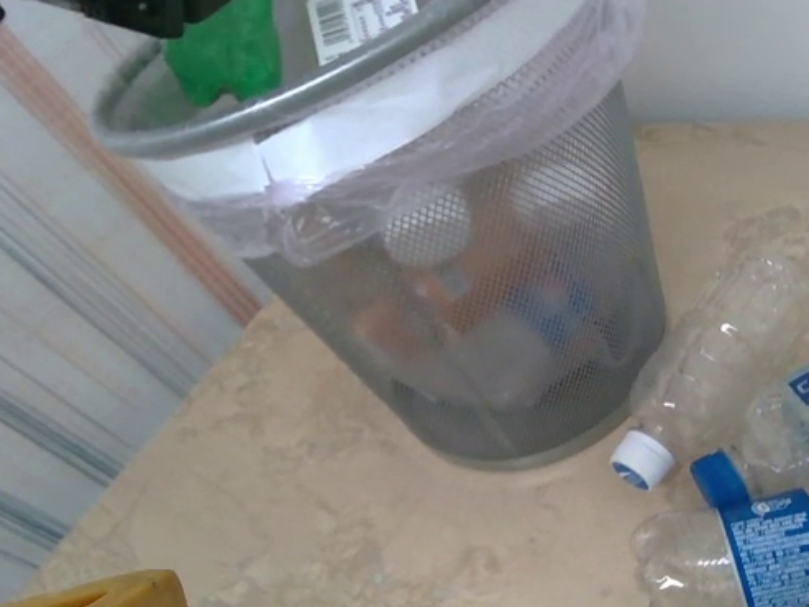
If this image were rotated a full 360 degrees, on which side of the green crushed plastic bottle at (228, 53) would the white cap at (640, 460) be, right or left?
right
If the items were numbered upward starting from the bottom of the picture, which of the green crushed plastic bottle at (228, 53) or the white cap at (640, 460) gets the smaller number?
the white cap
If y coordinates were measured upward from the bottom edge of the photo, which of the white cap at (640, 460) or the green crushed plastic bottle at (228, 53) would have the larger y?
the green crushed plastic bottle
